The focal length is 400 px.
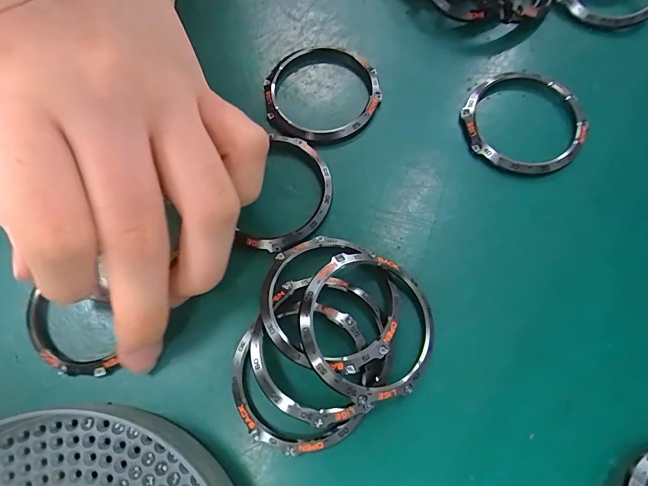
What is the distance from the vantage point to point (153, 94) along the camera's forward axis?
0.113 meters

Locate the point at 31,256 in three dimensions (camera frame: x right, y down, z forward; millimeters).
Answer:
(-73, 4, 100)

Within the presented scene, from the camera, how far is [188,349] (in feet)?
0.454

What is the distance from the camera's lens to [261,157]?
0.130 metres

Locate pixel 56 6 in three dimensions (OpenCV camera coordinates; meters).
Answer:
(-0.073, -0.065, 0.109)

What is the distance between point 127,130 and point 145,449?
0.095 meters

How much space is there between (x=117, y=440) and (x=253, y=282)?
0.064m

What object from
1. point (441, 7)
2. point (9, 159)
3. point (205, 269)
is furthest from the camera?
point (441, 7)

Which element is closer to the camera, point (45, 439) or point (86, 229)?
point (86, 229)

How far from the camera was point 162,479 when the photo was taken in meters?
0.120

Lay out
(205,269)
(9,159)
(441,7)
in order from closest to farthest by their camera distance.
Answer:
1. (9,159)
2. (205,269)
3. (441,7)

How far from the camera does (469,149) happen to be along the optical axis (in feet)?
0.530

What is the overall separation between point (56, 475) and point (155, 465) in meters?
0.031

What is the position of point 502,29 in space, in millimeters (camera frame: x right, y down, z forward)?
(78, -93, 173)

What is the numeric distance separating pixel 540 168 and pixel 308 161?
89 millimetres

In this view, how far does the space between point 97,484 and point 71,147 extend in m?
0.099

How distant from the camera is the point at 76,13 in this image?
0.360 feet

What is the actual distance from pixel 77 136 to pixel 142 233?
2.9 centimetres

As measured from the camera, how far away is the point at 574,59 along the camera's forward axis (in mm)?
184

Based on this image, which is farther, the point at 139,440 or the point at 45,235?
the point at 139,440

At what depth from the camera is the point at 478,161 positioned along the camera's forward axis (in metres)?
0.161

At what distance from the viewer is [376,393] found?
122 millimetres

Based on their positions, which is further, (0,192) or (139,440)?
(139,440)
